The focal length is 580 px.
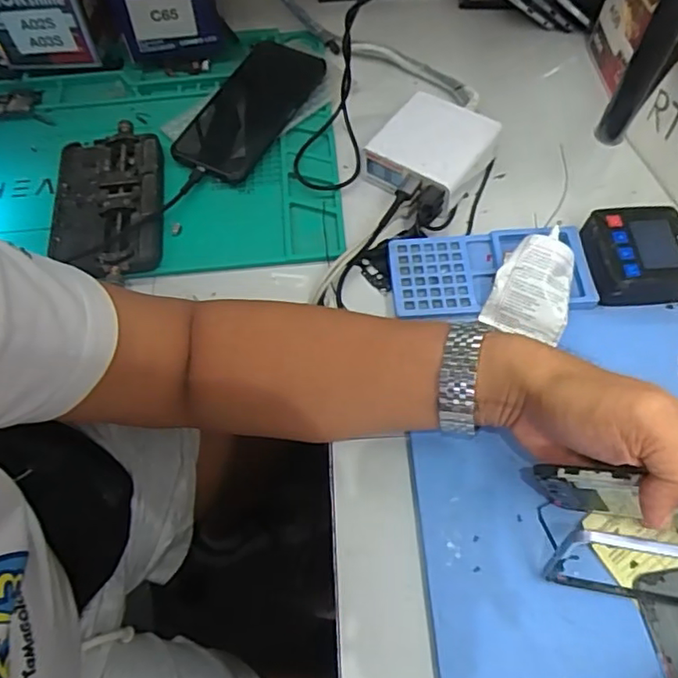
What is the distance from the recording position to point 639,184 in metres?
0.492

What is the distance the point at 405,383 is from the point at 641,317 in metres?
0.211

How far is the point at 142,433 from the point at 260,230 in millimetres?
267

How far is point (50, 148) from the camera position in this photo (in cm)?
55.0

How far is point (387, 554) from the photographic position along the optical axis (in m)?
0.367

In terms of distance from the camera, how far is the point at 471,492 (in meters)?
0.374

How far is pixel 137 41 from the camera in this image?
22.43 inches

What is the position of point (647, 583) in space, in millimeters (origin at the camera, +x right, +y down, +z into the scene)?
(183, 145, 344)

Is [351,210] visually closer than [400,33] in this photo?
Yes

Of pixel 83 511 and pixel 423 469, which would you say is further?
pixel 83 511

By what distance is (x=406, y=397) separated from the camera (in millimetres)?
348

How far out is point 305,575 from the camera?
1040 millimetres

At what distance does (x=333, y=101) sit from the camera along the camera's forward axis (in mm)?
552

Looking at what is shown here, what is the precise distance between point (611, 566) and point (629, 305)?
0.190 metres

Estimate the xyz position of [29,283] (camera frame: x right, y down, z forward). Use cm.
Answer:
(-15.8, -2.8, 29.7)

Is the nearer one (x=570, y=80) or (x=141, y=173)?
(x=141, y=173)

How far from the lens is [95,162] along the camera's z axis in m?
0.520

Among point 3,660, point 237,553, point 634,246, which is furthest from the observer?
point 237,553

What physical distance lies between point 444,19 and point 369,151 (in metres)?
0.268

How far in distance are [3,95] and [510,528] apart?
61.3 cm

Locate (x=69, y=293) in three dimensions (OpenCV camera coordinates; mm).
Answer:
(-148, -25, 318)

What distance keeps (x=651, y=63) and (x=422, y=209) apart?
0.591 feet

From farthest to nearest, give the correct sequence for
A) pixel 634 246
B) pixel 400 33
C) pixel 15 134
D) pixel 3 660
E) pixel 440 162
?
pixel 400 33
pixel 15 134
pixel 440 162
pixel 634 246
pixel 3 660
